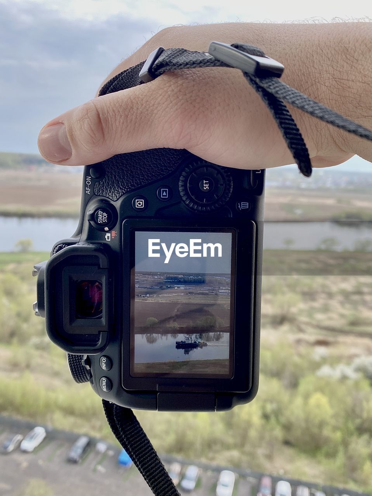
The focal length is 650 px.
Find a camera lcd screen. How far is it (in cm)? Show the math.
Pixel: (182, 304)
Endpoints: (179, 375), (185, 231)
Size in the image = √((185 − 179)² + (375 − 231)²) = 144 px
Real size ≈ 6.4 cm
Depth = focal length × real size ÷ size in the image = 650 × 6.4 ÷ 144 = 28.9 cm
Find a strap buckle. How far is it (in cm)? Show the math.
Pixel: (245, 61)
Endpoints: (209, 48), (282, 73)
Size in the image = √((282 − 209)² + (73 − 48)²) = 77 px
Real size ≈ 2.8 cm
Depth = focal length × real size ÷ size in the image = 650 × 2.8 ÷ 77 = 23.6 cm
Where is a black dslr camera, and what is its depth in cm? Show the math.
Pixel: (160, 283)
Endpoints: (154, 408), (168, 148)
Size in the image = √((168 − 154)² + (408 − 148)²) = 260 px
Real size ≈ 11.7 cm
Depth = focal length × real size ÷ size in the image = 650 × 11.7 ÷ 260 = 29.2 cm
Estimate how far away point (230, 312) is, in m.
0.289
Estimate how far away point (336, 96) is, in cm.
27.3
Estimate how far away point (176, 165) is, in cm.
29.2
